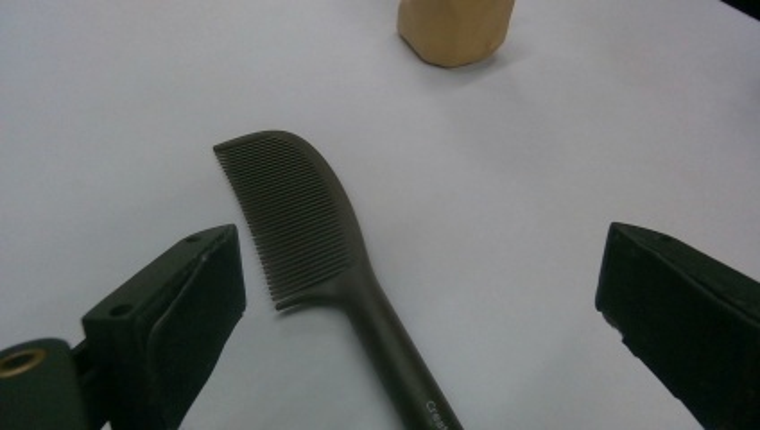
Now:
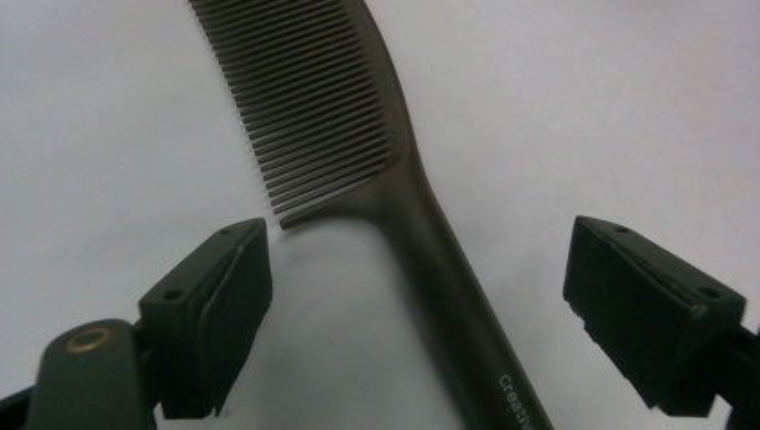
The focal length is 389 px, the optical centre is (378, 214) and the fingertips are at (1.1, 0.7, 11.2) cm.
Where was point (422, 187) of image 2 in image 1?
[371, 282]
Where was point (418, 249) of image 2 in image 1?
[366, 319]
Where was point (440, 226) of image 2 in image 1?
[385, 306]
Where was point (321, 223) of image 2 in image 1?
[306, 309]
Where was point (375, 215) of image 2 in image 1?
[340, 300]
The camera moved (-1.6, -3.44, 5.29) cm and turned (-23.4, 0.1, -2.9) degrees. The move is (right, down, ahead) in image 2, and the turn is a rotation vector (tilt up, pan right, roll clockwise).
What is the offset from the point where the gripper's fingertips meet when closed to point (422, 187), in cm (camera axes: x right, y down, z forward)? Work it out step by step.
Match in image 1: (371, 282)
Lens distortion: small
With the camera's turn undone = (371, 282) rotated by (23.4, -0.1, 2.9) degrees = (371, 120)
Disparity in y = 120 − 187 = -67 px
Pixels from centre = 120 − 214 = -94 px
Depth = (focal length × move down − pixels from centre × move ahead) / disparity = (389 × (-3.44) − (-94) × 5.29) / (-67) = (-1338.16 − (-497.26)) / (-67) = -840.9 / (-67) = 12.6 cm
Right of the camera = (x − centre x) × depth / focal length = (422 − 378) × 12.6 / 389 = 1.4 cm
Down from the camera = (y − centre y) × depth / focal length = (187 − 214) × 12.6 / 389 = -0.9 cm
From the fingertips = (right, down, depth) − fingertips = (1.4, -0.9, 12.6) − (1.1, 0.7, 11.2) = (0.3, -1.6, 1.4) cm
Would the fingertips close on that exact spot? no
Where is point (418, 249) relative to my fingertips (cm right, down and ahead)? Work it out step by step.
Match in image 1: (366, 319)
Lens distortion: small
With the camera's turn undone = (366, 319) rotated by (23.4, -0.1, 2.9) degrees = (364, 157)
Disparity in y = 157 − 249 = -92 px
Pixels from centre = 157 − 214 = -57 px
Depth = (focal length × move down − pixels from centre × move ahead) / disparity = (389 × (-3.44) − (-57) × 5.29) / (-92) = (-1338.16 − (-301.53)) / (-92) = -1036.63 / (-92) = 11.3 cm
Right of the camera = (x − centre x) × depth / focal length = (418 − 378) × 11.3 / 389 = 1.2 cm
Down from the camera = (y − centre y) × depth / focal length = (249 − 214) × 11.3 / 389 = 1.0 cm
From the fingertips = (right, down, depth) − fingertips = (1.2, 1.0, 11.3) − (1.1, 0.7, 11.2) = (0.1, 0.3, 0.1) cm
Would the fingertips close on that exact spot? yes
